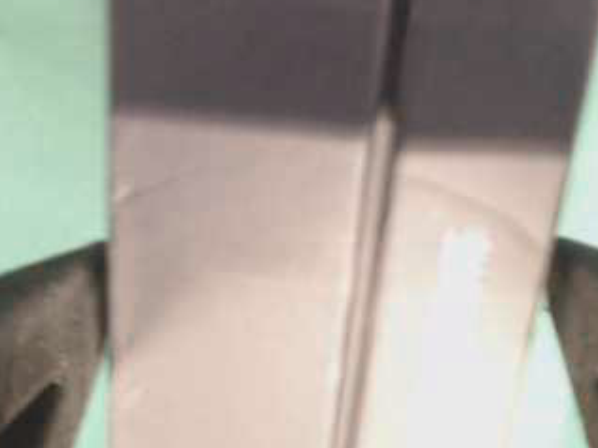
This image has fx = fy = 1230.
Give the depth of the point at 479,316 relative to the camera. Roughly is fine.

About 0.14 meters.

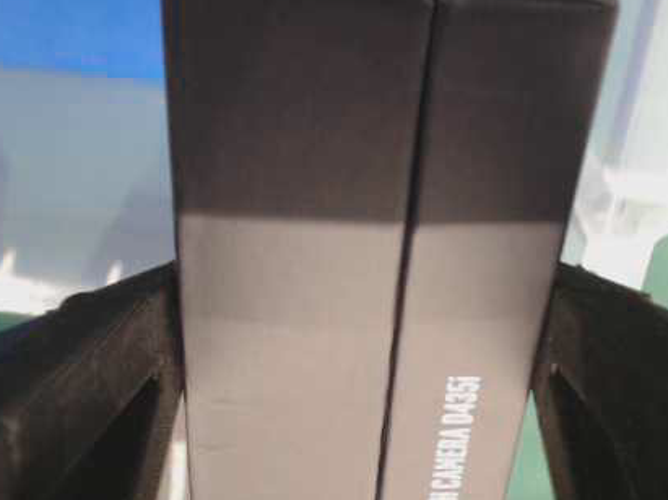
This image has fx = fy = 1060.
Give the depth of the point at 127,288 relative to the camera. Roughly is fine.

About 0.14 meters.

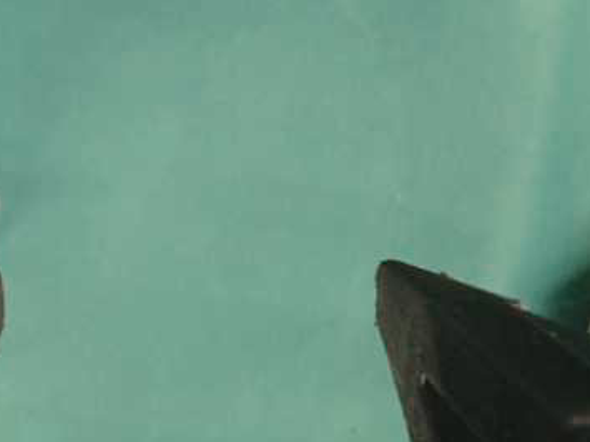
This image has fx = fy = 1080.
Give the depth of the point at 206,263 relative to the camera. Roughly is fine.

About 0.38 meters.

